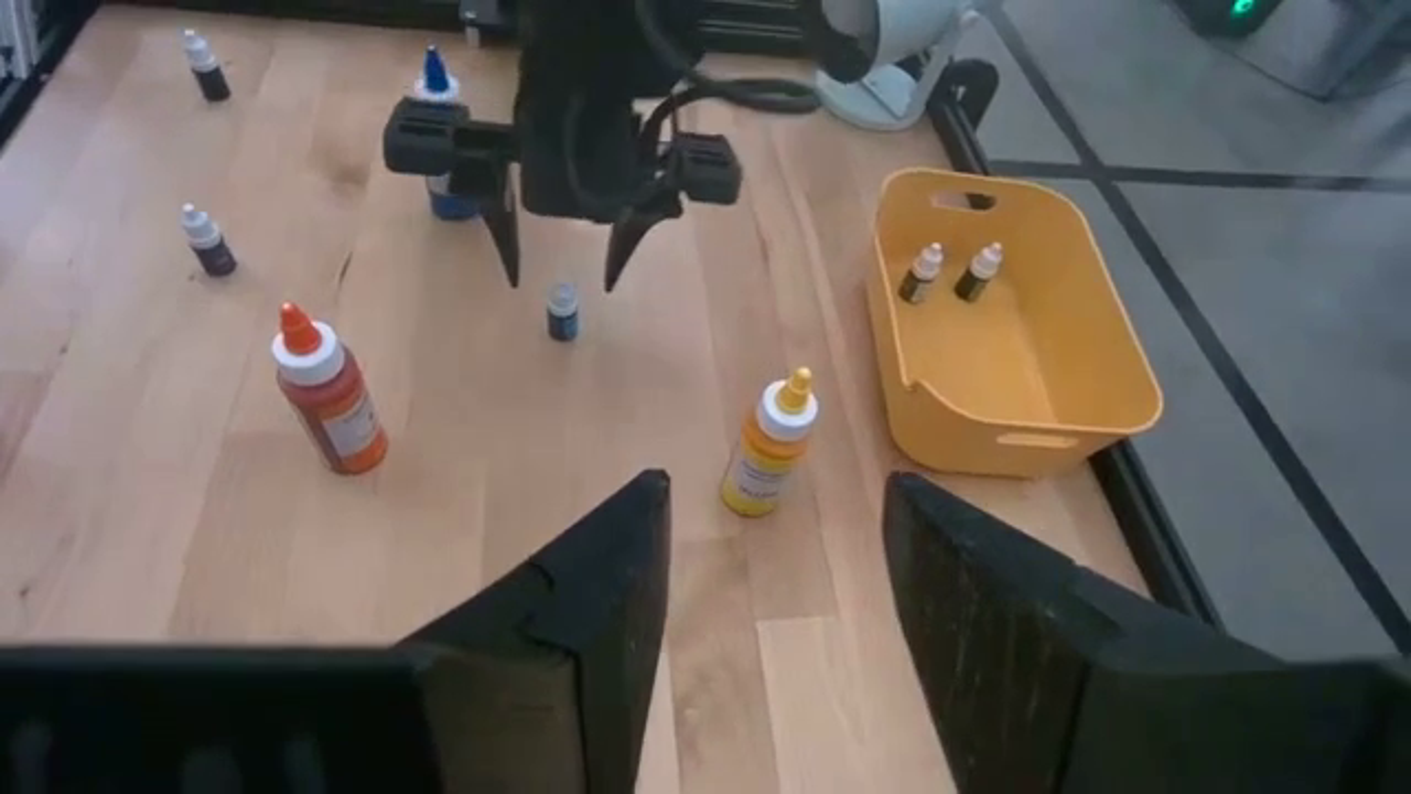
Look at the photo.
After a horizontal flip of the picture, would the orange bottle at pixel (320, 376) sit further to the left or right than the yellow bottle at pixel (777, 428)?
=> Right.
Would the yellow bottle at pixel (777, 428) slide through a gap that the yellow-orange bin at pixel (1021, 387) only barely fits through?
=> Yes.
If something were placed exactly halfway between the orange bottle at pixel (320, 376) and the yellow bottle at pixel (777, 428), would it appear to the right of the orange bottle at pixel (320, 376)?
=> Yes.
Which of the yellow-orange bin at pixel (1021, 387) or the yellow bottle at pixel (777, 428) would need the larger backdrop to be photographed in full?
=> The yellow-orange bin.
